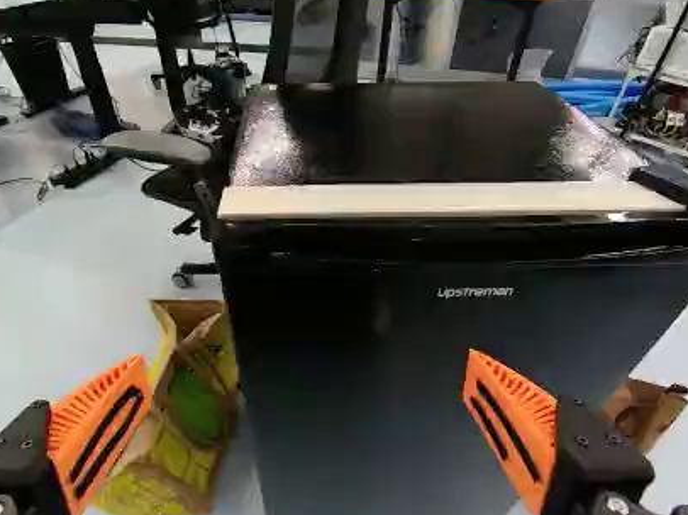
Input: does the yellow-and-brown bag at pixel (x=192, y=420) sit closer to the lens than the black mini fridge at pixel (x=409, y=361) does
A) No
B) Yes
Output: A
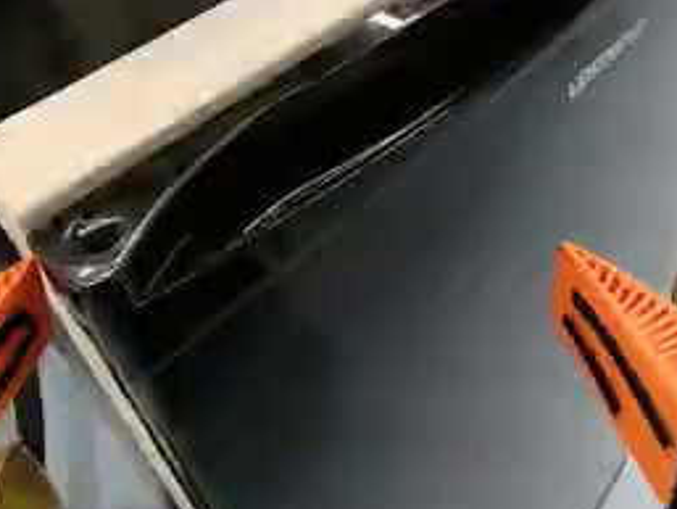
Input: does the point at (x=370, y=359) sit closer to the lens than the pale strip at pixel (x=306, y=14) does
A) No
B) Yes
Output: A
